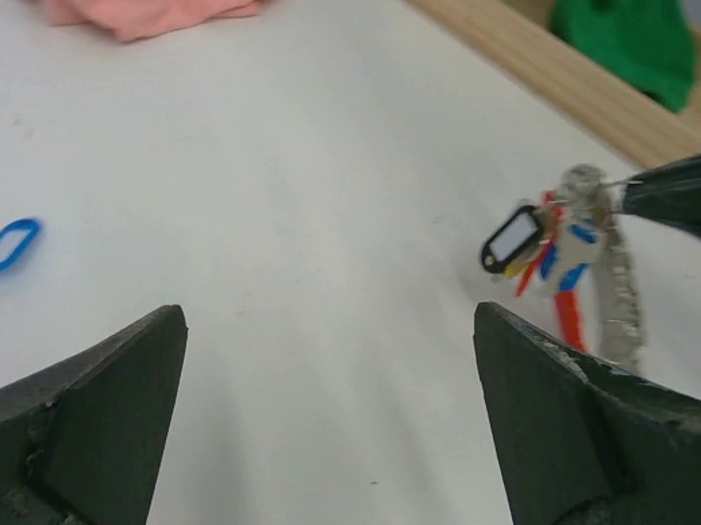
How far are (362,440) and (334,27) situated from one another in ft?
1.322

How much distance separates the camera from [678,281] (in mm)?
412

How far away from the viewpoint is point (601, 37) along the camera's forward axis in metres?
0.568

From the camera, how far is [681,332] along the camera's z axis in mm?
381

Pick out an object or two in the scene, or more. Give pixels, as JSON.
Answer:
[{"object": "keyring", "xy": [565, 242]}]

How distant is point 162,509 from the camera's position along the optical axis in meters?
0.241

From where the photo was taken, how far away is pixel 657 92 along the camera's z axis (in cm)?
53.0

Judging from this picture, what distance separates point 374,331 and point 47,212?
21.4 cm

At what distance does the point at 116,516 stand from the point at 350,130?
1.203 ft

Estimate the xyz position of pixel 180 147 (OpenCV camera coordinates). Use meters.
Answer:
(-0.123, -0.083, 0.374)

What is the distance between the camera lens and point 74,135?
358 mm

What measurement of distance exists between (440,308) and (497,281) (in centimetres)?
5.0

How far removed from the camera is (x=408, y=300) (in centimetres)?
34.2

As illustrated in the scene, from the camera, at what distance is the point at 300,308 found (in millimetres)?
320

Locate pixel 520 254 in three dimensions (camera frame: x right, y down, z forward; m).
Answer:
(0.096, -0.005, 0.302)

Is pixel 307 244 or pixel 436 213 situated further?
pixel 436 213

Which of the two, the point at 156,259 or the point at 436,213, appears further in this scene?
the point at 436,213

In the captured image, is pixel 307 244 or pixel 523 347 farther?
pixel 307 244
